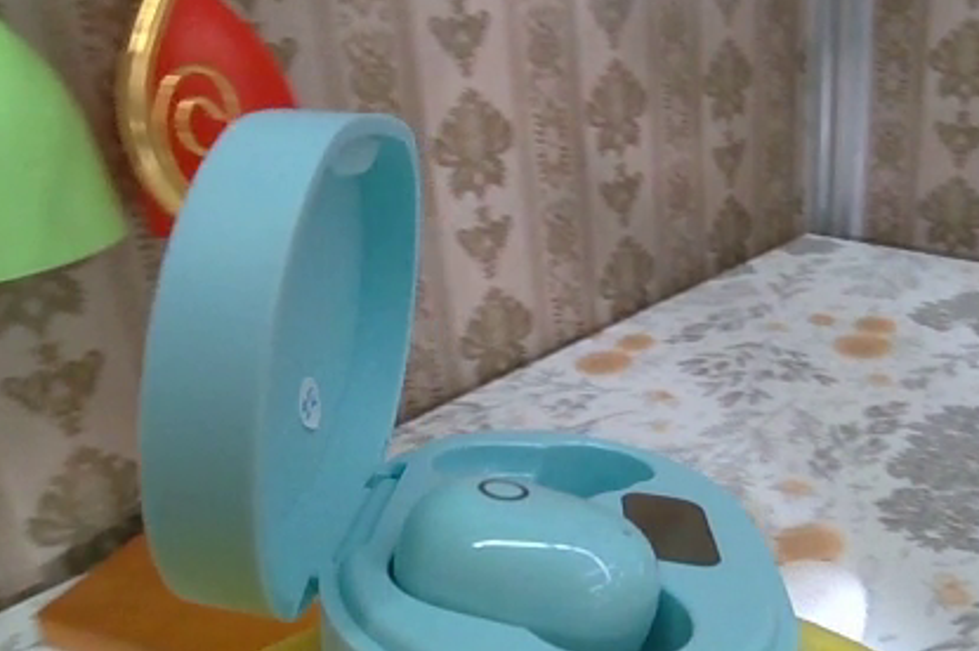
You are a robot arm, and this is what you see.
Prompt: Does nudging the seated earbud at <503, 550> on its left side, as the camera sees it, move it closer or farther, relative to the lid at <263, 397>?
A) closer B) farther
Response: B

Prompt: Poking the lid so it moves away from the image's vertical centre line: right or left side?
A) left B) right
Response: B

